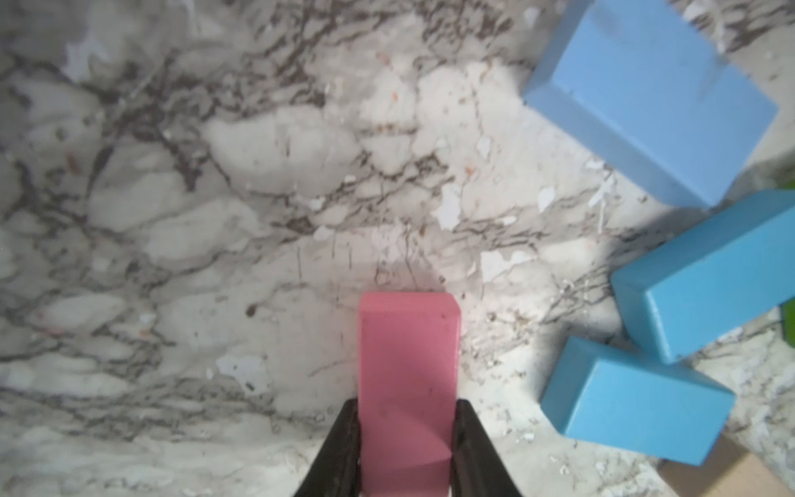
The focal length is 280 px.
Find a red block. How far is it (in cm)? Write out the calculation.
Pixel: (404, 470)
Edges: (358, 394), (456, 395)
Size in the image = sqrt((456 - 358)^2 + (395 - 394)^2) = 98 px
Physical size: about 2.7 cm
Depth = focal length * physical size / size in the image = 280 * 2.7 / 98 = 7.7 cm
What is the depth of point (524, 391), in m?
0.104
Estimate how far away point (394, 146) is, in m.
0.082
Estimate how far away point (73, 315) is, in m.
0.084
